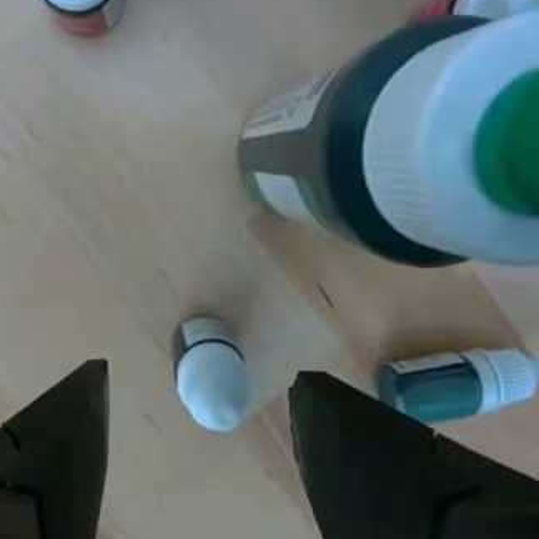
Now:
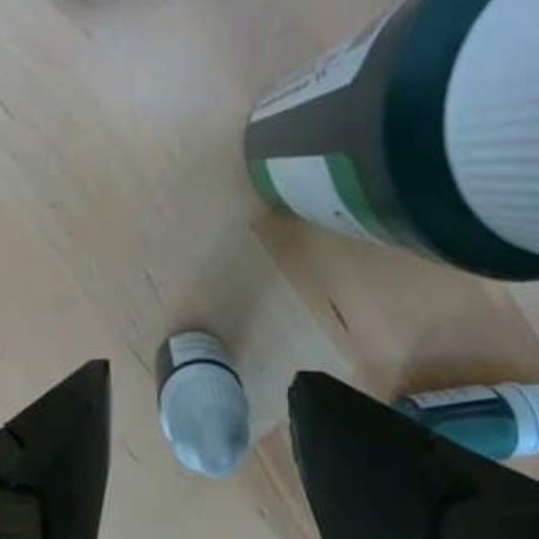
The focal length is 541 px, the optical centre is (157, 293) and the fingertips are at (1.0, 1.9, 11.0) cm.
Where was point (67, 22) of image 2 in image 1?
[79, 60]
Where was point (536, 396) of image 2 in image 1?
[498, 360]
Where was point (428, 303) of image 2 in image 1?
[403, 285]
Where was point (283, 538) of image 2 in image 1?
[287, 491]
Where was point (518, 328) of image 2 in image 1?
[483, 303]
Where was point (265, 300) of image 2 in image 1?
[262, 287]
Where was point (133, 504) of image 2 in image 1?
[155, 465]
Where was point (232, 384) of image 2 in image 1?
[236, 359]
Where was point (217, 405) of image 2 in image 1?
[223, 377]
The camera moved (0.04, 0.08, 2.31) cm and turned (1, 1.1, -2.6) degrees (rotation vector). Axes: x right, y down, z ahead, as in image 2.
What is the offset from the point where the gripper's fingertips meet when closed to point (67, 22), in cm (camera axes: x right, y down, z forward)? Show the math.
Match in image 1: (79, 60)
Lens distortion: small
Corrected for the turn = (79, 60) rotated by (-1, -1.1, 2.6) degrees = (79, 67)
Disparity in y = 67 - 22 = 45 px
Pixels from centre = 67 - 293 = -226 px
Depth = (focal length * move down - pixels from centre * move ahead) / disparity = (541 * 0.08 - (-226) * 2.31) / 45 = (43.28 - (-522.06)) / 45 = 565.34 / 45 = 12.6 cm
Right of the camera = (x - centre x) * depth / focal length = (67 - 157) * 12.6 / 541 = -2.1 cm
Down from the camera = (y - centre y) * depth / focal length = (22 - 293) * 12.6 / 541 = -6.3 cm
Offset = (right, down, depth) - fingertips = (-2.1, -6.3, 12.6) - (1.0, 1.9, 11.0) = (-3.1, -8.2, 1.6) cm
Between the fingers? no
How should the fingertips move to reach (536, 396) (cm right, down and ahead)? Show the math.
Match in image 1: (498, 360)
Lens distortion: small
Corrected for the turn = (498, 360) rotated by (-1, -1.1, 2.6) degrees = (481, 384)
Disparity in x = 481 - 536 = -55 px
Pixels from centre = 481 - 157 = 324 px
Depth = (focal length * move right - pixels from centre * move ahead) / disparity = (541 * 0.04 - 324 * 2.31) / (-55) = (21.64 - 748.44) / (-55) = -726.8 / (-55) = 13.2 cm
Right of the camera ~ 9.4 cm
Down from the camera ~ 2.6 cm
Offset = (right, down, depth) - fingertips = (9.4, 2.6, 13.2) - (1.0, 1.9, 11.0) = (8.4, 0.7, 2.2) cm
Between the fingers? no
